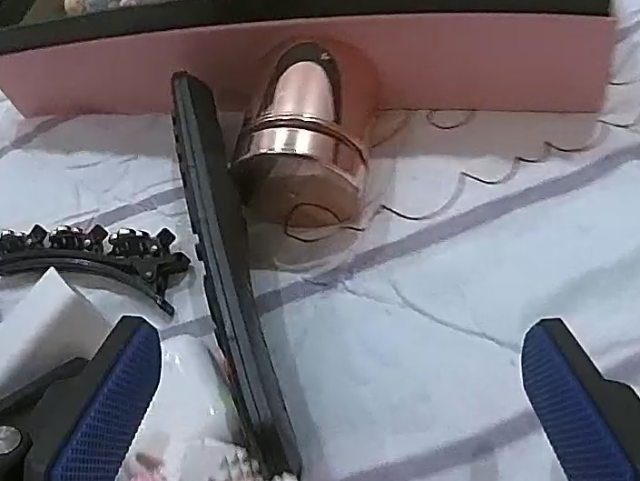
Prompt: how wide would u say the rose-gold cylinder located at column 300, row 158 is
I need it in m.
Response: about 0.042 metres

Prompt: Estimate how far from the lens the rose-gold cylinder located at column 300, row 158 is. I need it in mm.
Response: about 175 millimetres

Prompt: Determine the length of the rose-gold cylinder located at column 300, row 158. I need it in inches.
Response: about 2.6 inches

